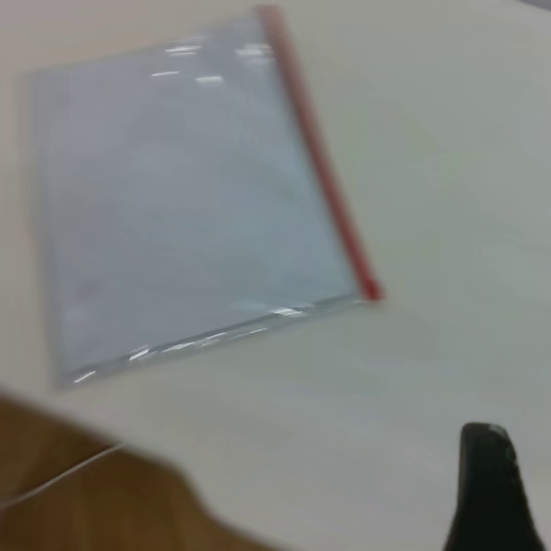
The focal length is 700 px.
Can you estimate how wide the bag at pixel <184, 208> actually is?
Answer: Approximately 24.1 centimeters.
Estimate depth: the bag at pixel <184, 208>.
Answer: Approximately 57.3 centimeters.
